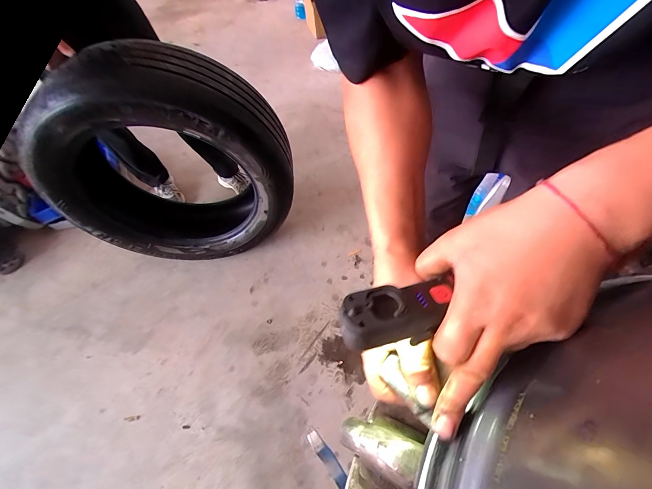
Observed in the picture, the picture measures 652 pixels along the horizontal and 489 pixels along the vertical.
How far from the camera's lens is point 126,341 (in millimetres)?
1069

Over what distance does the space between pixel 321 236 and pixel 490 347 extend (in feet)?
3.51

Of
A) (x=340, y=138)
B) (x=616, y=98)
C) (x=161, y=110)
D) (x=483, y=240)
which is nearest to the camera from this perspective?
(x=483, y=240)

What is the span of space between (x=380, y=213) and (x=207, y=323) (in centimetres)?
96.5

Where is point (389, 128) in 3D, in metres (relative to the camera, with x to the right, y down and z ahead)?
(0.064, -0.117, 0.307)

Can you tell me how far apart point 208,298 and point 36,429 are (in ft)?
1.98

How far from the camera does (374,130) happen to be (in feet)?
1.03

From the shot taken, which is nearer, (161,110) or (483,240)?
(483,240)

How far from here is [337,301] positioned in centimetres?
109.1

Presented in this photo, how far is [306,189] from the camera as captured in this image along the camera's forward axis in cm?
141.5

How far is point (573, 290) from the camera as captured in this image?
0.613ft

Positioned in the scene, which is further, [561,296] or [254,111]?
[254,111]

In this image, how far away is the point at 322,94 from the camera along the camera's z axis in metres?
1.87

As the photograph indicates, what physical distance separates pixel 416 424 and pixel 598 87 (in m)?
0.45

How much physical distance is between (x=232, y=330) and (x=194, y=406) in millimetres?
245

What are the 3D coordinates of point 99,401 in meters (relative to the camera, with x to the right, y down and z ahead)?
(-0.703, 0.485, 0.945)

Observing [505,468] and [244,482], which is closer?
[505,468]

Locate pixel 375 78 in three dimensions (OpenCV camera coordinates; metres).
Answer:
(0.051, -0.173, 0.318)

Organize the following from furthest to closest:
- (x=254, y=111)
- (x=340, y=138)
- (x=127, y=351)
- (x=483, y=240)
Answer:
(x=340, y=138) → (x=127, y=351) → (x=254, y=111) → (x=483, y=240)

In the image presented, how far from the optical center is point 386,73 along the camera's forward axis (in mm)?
318

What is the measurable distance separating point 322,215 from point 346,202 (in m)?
0.13

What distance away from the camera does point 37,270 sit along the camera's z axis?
1.31 meters

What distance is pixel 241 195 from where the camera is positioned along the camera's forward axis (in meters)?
1.24
